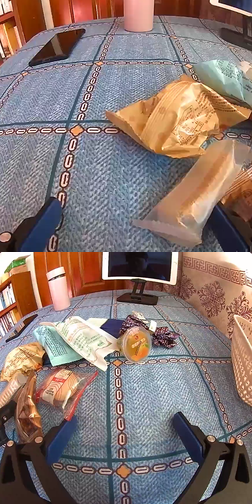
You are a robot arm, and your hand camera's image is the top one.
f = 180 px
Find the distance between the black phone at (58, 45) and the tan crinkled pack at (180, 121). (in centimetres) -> 29.5 cm
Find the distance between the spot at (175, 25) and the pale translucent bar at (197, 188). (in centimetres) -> 43.2 cm
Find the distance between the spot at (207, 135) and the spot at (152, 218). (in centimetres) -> 7.1 cm
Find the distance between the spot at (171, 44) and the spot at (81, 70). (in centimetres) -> 16.6 cm
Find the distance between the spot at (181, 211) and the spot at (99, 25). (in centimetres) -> 45.0 cm
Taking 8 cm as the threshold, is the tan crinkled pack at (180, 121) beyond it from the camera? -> yes
